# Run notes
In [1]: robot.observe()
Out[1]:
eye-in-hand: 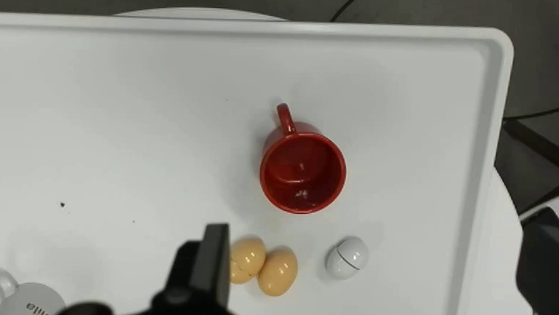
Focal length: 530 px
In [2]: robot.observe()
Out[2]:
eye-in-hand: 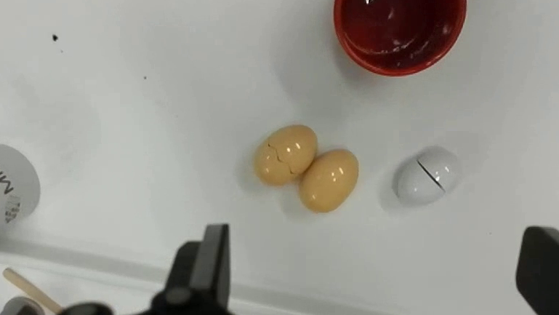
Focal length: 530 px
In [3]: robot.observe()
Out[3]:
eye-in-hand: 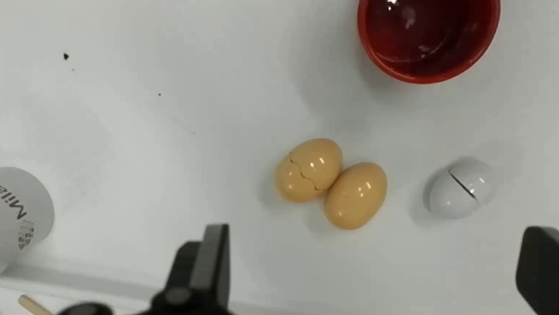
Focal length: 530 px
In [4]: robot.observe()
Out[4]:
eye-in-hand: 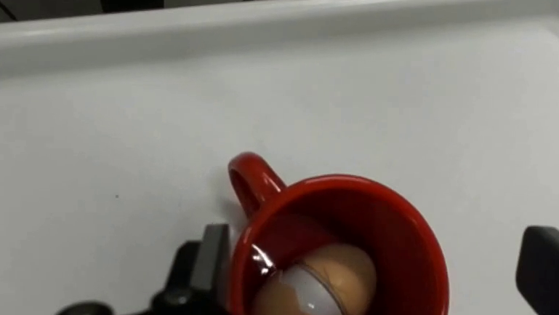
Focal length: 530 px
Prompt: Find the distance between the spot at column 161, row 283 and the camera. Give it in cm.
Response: Around 27.3 cm

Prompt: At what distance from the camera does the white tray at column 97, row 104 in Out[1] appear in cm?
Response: Around 62.1 cm

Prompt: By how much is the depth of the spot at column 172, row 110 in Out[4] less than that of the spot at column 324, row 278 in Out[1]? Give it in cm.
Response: 39.7 cm

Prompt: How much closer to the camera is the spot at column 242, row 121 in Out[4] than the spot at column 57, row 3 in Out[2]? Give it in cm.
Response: 18.6 cm

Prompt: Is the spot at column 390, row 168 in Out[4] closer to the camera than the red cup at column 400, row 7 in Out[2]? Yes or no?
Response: Yes

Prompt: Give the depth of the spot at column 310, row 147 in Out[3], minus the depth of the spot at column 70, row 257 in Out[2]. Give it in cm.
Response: -11.4 cm

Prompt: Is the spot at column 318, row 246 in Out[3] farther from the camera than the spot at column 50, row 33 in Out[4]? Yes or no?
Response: Yes

